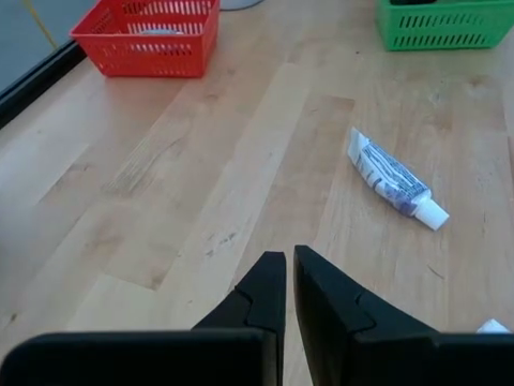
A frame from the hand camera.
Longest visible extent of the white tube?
94 millimetres.
